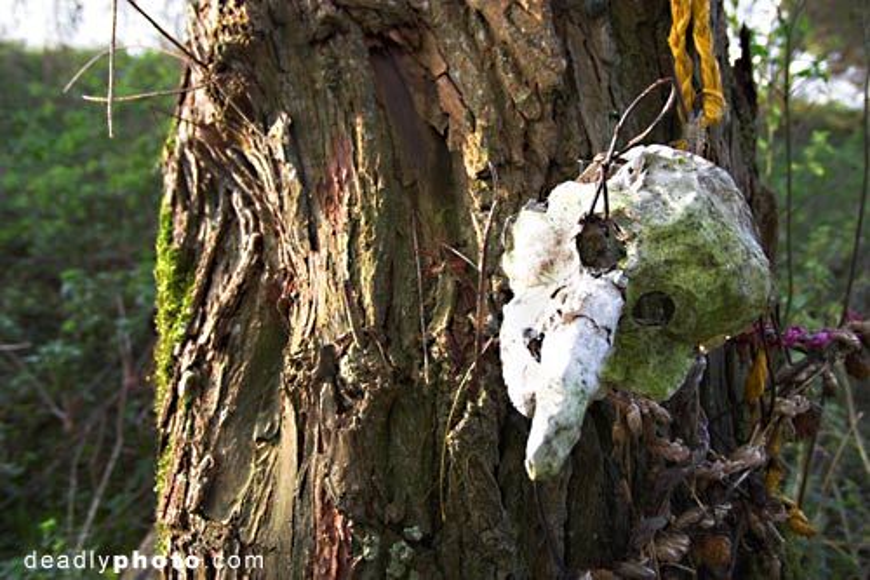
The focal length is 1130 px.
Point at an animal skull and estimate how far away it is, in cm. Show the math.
Position in the image: (623, 291)
Edge pixels: (519, 410), (728, 176)
Size in the image = √((728 - 519)² + (410 - 176)²) = 314 px
Real size ≈ 18.9 cm
Depth = focal length × real size / size in the image = 1130 × 18.9 / 314 = 68.0 cm
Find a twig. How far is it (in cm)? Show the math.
Position in the image: (484, 272)
Edge pixels: (475, 377), (491, 162)
Size in the image = √((491 - 475)² + (377 - 162)²) = 216 px
Real size ≈ 14.8 cm
Depth = focal length × real size / size in the image = 1130 × 14.8 / 216 = 77.4 cm
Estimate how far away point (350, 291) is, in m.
0.83
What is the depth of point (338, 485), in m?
0.80
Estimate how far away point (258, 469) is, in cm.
86.1
